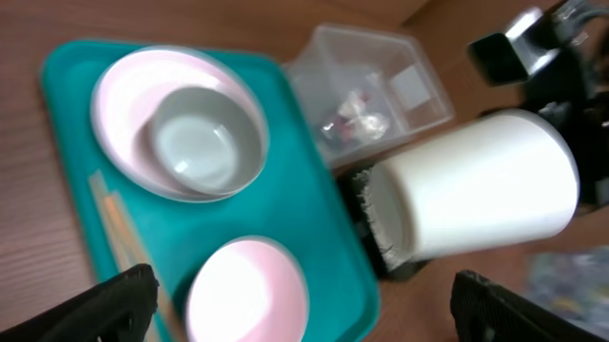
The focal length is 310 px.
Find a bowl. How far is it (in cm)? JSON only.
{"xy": [248, 295], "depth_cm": 31.5}
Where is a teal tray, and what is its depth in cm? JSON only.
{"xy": [288, 208], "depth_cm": 40.4}
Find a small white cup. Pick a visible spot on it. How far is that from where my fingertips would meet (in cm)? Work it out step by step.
Where the fingertips would meet: at (302, 281), depth ≈ 9.5 cm
Small white cup: at (207, 138), depth ≈ 35.9 cm
Ahead = object depth - fingertip depth = 35.9 - 9.5 = 26.4 cm
Right of the fingertips ≈ -11.2 cm
Down from the fingertips ≈ -7.3 cm
Total distance = √(ahead² + right² + down²) = √(26.4² + (-11.2)² + (-7.3)²) = 29.6 cm
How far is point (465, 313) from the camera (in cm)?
8.8
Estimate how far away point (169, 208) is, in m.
0.309
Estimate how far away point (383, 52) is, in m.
0.620
